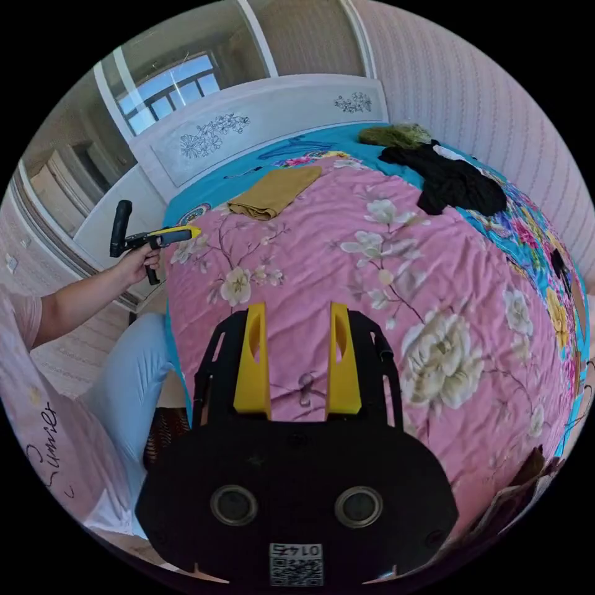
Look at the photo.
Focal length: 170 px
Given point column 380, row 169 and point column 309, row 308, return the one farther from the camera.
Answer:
I'd go with point column 380, row 169.
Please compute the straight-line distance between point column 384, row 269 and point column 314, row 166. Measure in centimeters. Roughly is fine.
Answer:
Approximately 49 cm.
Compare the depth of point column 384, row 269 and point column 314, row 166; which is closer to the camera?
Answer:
The closer one is point column 384, row 269.
